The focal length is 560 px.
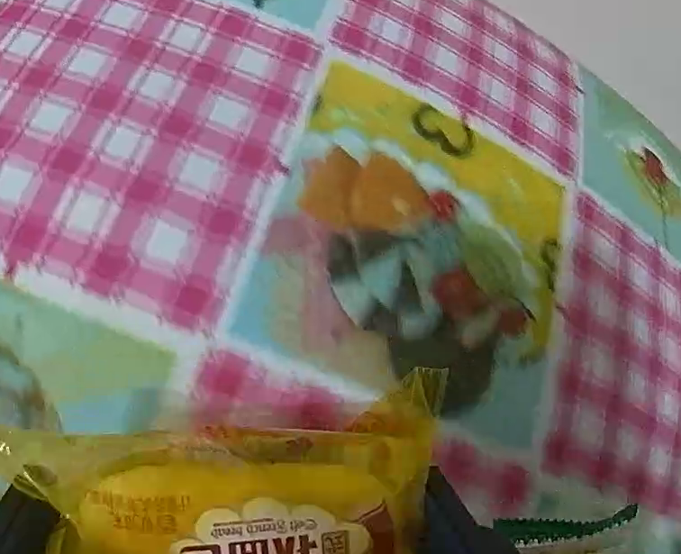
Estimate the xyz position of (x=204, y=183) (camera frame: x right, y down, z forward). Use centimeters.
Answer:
(-4.2, -3.0, 16.8)

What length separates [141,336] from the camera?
14.6 centimetres

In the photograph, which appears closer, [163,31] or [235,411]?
[235,411]

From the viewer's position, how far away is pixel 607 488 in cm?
19.3

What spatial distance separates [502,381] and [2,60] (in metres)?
0.21

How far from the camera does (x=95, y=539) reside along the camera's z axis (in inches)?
3.15

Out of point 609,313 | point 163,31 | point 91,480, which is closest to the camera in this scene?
point 91,480

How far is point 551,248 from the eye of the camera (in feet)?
0.71

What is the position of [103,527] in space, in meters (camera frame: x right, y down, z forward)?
(-0.039, 0.043, 0.081)

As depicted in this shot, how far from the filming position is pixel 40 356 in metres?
0.13

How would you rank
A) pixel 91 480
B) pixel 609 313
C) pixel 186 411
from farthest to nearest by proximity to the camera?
pixel 609 313, pixel 186 411, pixel 91 480

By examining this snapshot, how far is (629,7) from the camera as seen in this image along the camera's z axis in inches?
9.44

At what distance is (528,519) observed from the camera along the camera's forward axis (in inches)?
6.87

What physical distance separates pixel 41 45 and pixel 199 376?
131mm

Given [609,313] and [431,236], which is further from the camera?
[609,313]

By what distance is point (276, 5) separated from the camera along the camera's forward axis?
0.664 ft

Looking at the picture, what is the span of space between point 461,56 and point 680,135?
0.17 meters

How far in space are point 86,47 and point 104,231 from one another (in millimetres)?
75

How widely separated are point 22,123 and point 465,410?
6.80 inches

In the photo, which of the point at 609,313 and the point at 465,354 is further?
the point at 609,313

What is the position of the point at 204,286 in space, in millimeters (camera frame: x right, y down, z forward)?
(-39, 3, 158)

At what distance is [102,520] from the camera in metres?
0.08

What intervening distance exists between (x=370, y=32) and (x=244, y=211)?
0.10m
